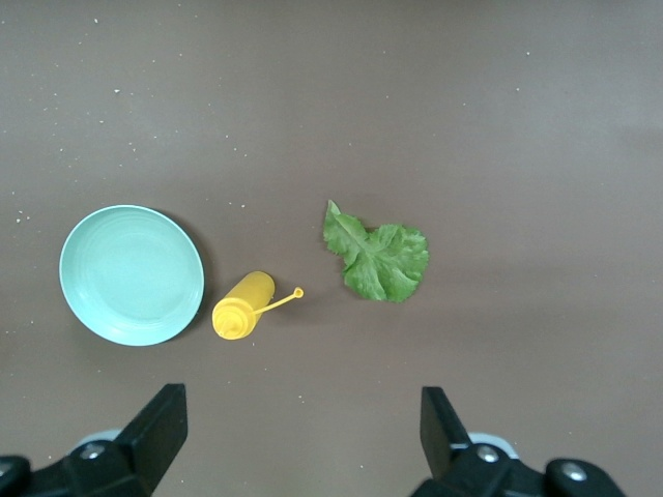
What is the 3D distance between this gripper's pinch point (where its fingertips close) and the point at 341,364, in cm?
44.3

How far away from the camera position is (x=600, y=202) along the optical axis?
1.811ft

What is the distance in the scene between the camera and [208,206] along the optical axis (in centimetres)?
55.4

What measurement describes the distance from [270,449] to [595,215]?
0.587 metres

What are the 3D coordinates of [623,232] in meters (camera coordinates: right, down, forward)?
(0.406, -0.025, 0.559)

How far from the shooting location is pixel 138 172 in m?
0.547

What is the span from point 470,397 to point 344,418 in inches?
7.61

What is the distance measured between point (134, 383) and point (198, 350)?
11.4cm

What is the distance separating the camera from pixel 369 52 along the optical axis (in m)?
0.521

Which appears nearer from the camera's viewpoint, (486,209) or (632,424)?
(486,209)

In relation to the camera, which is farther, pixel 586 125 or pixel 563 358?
pixel 563 358

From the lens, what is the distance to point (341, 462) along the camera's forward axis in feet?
2.031

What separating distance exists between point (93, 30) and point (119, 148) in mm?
152

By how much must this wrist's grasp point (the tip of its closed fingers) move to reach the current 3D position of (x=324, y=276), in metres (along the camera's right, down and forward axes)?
(-0.003, -0.022, 0.407)

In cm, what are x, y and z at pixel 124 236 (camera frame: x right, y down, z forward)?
(-29.2, -1.9, 55.6)

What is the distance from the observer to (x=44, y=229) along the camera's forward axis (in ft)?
1.839

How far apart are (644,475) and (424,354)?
402 mm

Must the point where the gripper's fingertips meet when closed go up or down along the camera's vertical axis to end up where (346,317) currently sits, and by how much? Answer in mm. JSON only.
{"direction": "down", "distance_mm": 37}

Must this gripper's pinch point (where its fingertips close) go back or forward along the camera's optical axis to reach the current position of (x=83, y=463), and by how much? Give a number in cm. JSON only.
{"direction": "back", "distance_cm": 6.4}

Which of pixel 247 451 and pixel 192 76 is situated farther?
pixel 247 451

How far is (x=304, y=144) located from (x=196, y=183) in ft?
0.517

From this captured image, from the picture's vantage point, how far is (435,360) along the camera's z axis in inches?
23.27

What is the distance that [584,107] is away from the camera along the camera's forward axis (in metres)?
0.531

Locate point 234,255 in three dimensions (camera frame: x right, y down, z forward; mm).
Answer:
(-140, 7, 566)

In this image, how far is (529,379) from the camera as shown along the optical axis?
0.595 meters
